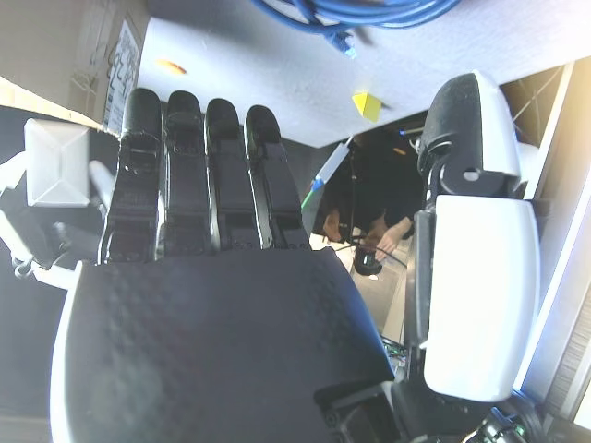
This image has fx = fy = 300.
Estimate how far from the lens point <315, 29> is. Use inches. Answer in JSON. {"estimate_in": 8.9}
